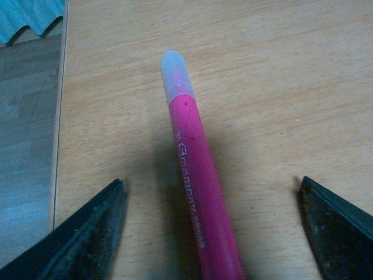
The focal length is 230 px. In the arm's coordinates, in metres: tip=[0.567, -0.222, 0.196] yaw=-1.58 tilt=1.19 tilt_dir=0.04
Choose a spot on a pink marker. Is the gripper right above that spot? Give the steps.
Pink marker: pixel (195, 174)
Spot straight below the gripper: (206, 192)
Error right in the image ≈ -0.004 m
Error up in the image ≈ 0.006 m
Image right, in the arm's axes = (cos(yaw), sin(yaw)) = (cos(-1.58), sin(-1.58)) = (-0.009, -1.000)
Image up, in the arm's axes = (-sin(yaw), cos(yaw)) = (1.000, -0.009)
Move = error right × image right + error up × image up = -0.004 × (-0.009, -1.000) + 0.006 × (1.000, -0.009) = (0.006, 0.004) m
Goal = tip + move = (0.567, -0.222) + (0.006, 0.004) = (0.573, -0.218) m
Distance to move = √(0.006² + 0.004²) = 0.007 m
Lined up (within 0.02 m)? 0.007 < 0.02, so yes
